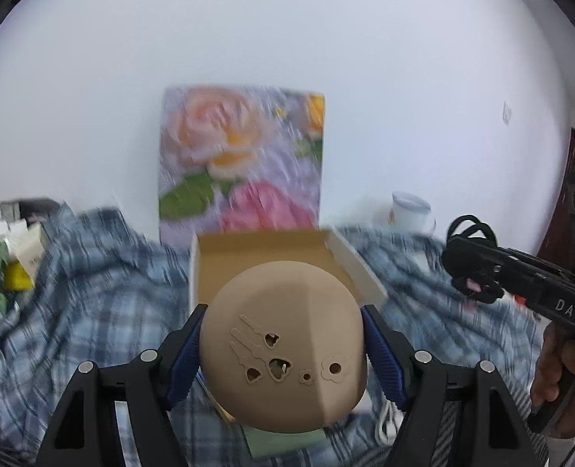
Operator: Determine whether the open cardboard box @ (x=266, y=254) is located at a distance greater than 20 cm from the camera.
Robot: Yes.
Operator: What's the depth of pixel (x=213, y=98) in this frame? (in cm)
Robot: About 36.1 cm.
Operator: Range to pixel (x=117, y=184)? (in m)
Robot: About 0.401 m.
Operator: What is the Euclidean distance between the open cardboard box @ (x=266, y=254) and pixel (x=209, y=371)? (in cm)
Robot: About 32.5 cm.
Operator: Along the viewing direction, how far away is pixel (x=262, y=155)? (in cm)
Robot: About 40.6 cm.
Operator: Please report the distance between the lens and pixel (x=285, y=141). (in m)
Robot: About 0.411 m.
